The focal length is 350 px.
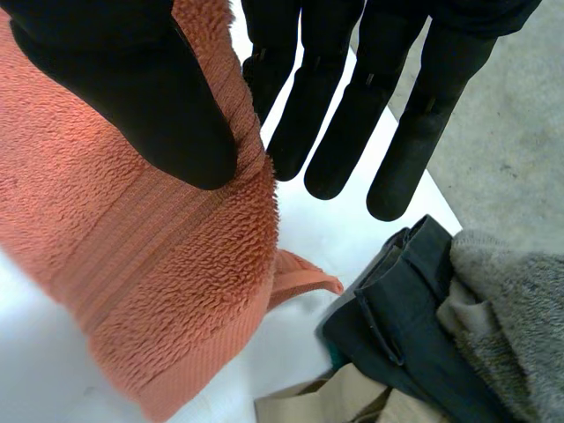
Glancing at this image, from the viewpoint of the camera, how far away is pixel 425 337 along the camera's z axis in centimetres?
22.9

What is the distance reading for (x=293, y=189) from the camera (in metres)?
0.35

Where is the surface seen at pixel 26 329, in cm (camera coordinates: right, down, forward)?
(-13.3, 6.3, 18.1)

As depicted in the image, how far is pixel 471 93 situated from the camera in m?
0.55

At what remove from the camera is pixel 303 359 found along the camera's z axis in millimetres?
269

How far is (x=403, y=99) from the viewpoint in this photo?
2.036 feet

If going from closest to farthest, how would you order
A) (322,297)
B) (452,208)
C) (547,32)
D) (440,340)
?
(440,340) < (322,297) < (547,32) < (452,208)

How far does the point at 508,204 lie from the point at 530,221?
0.130 ft

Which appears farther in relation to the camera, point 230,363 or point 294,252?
point 294,252

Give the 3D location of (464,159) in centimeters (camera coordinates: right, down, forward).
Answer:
(31.3, -8.2, 58.1)

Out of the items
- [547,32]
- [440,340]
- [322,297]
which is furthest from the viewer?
[547,32]

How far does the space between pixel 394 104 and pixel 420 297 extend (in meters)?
0.48

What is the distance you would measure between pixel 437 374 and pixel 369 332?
0.05m

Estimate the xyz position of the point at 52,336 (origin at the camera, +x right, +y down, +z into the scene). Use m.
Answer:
(-0.122, 0.069, 0.185)

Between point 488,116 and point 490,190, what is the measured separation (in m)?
0.12

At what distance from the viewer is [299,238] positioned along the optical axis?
0.33m

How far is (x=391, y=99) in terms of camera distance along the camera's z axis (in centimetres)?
63.4

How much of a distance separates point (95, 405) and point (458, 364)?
0.710 feet

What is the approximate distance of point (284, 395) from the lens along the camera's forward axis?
0.24 metres

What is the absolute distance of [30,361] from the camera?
0.18m

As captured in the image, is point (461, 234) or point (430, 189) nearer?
point (461, 234)

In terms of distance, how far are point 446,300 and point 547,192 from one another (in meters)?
0.41

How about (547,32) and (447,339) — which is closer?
(447,339)
